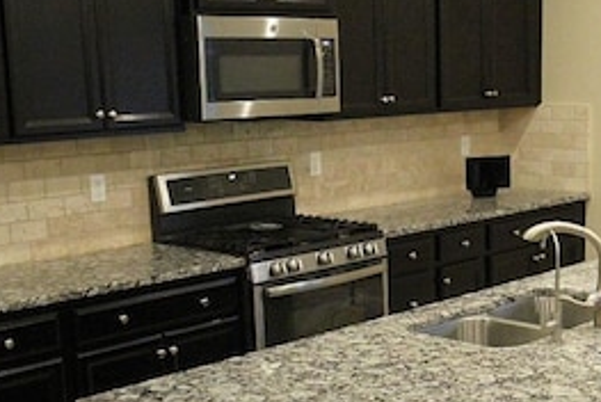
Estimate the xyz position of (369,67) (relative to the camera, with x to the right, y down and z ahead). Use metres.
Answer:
(0.33, -0.64, 5.24)

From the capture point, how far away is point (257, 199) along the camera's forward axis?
16.5 feet

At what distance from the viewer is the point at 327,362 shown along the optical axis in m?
2.57

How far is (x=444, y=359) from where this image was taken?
252 centimetres

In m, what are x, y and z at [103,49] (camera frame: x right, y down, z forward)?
(-0.72, -0.56, 4.19)

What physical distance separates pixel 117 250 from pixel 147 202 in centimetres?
26

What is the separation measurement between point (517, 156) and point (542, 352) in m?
3.87

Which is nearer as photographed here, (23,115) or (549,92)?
(23,115)

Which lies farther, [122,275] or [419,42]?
[419,42]

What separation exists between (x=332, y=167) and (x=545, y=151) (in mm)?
1402

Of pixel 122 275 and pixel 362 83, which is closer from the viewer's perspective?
pixel 122 275

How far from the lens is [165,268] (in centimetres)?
411

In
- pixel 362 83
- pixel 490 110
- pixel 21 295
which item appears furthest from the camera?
pixel 490 110

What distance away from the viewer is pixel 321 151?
541 centimetres

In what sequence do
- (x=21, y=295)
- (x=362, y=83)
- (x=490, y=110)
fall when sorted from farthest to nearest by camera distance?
(x=490, y=110) → (x=362, y=83) → (x=21, y=295)

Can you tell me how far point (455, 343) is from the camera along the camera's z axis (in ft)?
8.76

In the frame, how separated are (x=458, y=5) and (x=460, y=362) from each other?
342 centimetres

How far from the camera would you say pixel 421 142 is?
5.91 m

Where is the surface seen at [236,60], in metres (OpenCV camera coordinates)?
(-0.25, -0.57, 4.50)

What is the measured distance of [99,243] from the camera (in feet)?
15.0

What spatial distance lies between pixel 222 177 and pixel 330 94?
1.97 feet

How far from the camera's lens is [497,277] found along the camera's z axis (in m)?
5.40

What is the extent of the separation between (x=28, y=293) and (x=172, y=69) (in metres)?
1.13
